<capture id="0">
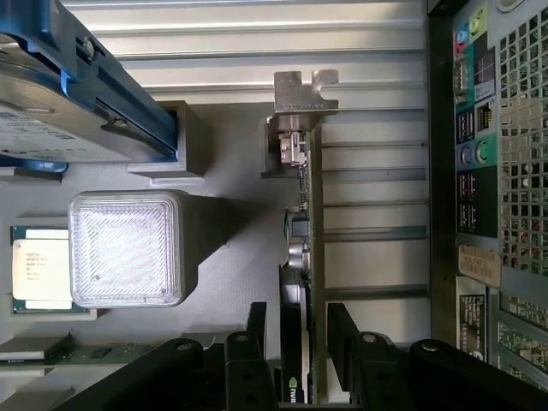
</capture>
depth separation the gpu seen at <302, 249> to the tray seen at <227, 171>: 6.7 centimetres
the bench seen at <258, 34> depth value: 22.3 centimetres
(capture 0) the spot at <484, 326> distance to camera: 20.6 centimetres
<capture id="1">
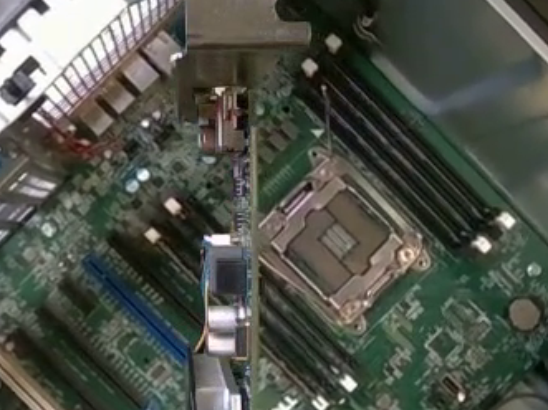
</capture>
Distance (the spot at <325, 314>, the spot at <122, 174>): 15.1 centimetres
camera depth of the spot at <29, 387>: 36.5 centimetres
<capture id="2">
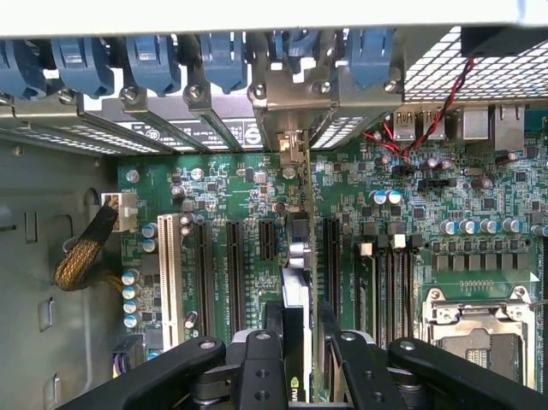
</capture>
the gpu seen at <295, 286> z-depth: 15.7 centimetres
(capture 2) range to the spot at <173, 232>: 20.5 centimetres
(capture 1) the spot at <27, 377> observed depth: 36.9 centimetres
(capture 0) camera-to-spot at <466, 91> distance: 18.8 centimetres
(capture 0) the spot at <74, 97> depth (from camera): 9.3 centimetres
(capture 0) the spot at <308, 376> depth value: 14.7 centimetres
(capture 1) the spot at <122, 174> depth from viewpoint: 38.9 centimetres
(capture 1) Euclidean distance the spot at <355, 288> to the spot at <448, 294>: 5.9 centimetres
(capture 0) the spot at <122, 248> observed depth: 8.0 centimetres
